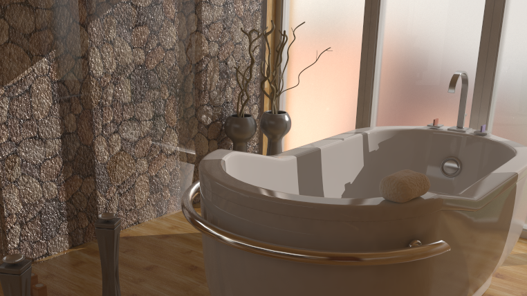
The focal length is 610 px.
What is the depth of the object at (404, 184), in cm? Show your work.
Opposite edges: (381, 196), (427, 176)
Real size ~ 14.3 cm
Apparent size = sqrt((427 - 381)**2 + (196 - 176)**2) = 50 px
Depth = focal length * real size / apparent size = 610 * 14.3 / 50 = 174.5 cm
